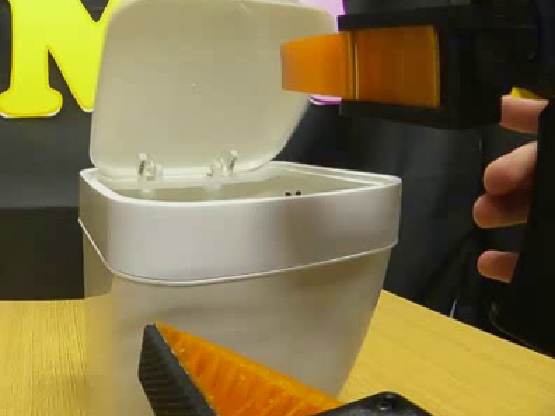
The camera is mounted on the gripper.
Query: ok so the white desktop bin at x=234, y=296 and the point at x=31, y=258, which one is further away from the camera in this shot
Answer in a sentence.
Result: Of the white desktop bin at x=234, y=296 and the point at x=31, y=258, the one with the larger depth is the point at x=31, y=258.
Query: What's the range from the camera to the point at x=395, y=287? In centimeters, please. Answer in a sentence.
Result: The point at x=395, y=287 lies at roughly 89.6 cm from the camera.
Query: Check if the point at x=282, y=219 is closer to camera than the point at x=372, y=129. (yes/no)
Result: Yes.
